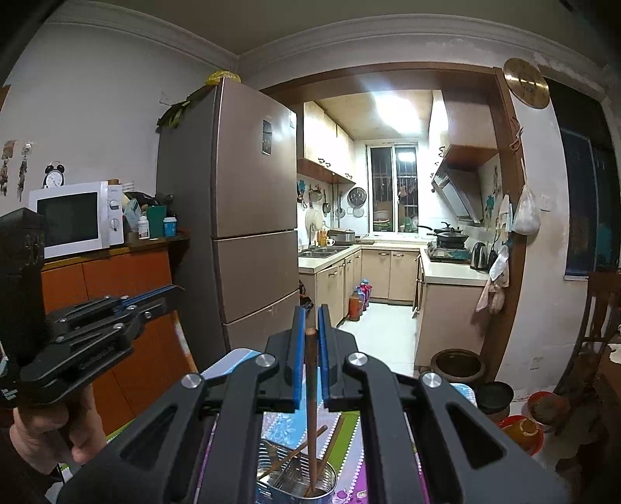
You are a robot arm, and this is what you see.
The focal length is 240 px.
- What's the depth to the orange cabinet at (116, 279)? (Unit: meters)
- roughly 0.67 m
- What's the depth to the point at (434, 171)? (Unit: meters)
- roughly 2.21 m
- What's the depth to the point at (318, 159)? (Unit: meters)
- roughly 2.07 m
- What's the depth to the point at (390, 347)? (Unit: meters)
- roughly 2.02 m
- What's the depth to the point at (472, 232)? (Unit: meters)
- roughly 1.84 m
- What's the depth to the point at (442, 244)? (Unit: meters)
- roughly 1.90 m
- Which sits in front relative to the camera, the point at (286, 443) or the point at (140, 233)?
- the point at (286, 443)
